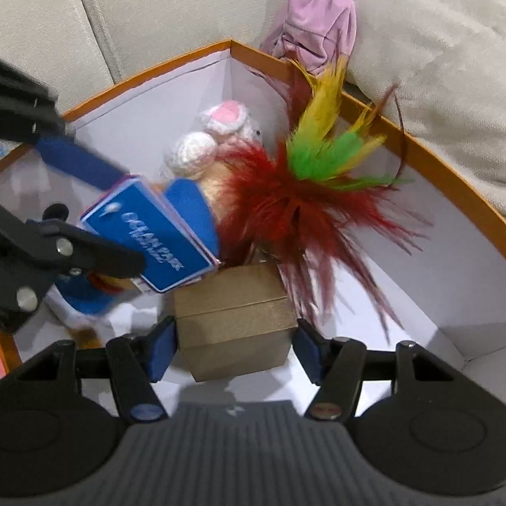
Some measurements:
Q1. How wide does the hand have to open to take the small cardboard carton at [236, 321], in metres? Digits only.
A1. 0.053

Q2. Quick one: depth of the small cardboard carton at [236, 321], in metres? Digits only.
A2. 0.133

